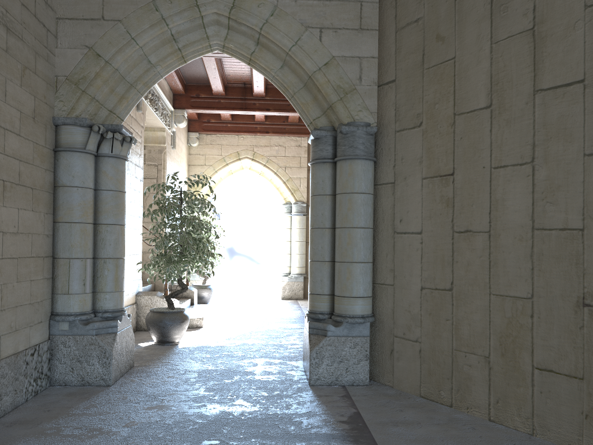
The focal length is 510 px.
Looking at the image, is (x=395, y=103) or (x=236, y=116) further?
(x=236, y=116)

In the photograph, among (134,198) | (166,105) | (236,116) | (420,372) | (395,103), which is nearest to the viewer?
(420,372)

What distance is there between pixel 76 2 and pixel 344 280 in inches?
99.8

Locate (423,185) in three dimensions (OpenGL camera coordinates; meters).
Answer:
(0.79, 0.38, -3.19)

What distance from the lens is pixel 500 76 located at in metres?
2.73

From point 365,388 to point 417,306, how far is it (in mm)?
653

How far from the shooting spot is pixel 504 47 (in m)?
2.71

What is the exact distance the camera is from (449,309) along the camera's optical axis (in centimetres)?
300

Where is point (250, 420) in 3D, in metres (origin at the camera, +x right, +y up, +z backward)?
(-0.24, -0.92, -2.70)

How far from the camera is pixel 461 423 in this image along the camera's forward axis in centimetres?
271

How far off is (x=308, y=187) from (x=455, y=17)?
657 cm

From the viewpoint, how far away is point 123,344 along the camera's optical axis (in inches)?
141

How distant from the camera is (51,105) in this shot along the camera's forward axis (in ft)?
10.8

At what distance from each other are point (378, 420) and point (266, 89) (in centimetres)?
593

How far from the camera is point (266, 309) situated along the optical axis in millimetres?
7727

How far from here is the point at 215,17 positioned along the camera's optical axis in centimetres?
347

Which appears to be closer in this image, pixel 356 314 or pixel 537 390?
pixel 537 390

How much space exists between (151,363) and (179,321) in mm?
734

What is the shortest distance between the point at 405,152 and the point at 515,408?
1.65 metres

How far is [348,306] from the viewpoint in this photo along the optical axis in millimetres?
3428

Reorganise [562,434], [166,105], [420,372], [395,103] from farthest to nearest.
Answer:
[166,105] > [395,103] > [420,372] > [562,434]

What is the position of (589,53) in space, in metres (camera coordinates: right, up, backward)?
(1.33, 0.88, -2.33)

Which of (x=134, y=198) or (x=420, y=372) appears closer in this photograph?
(x=420, y=372)
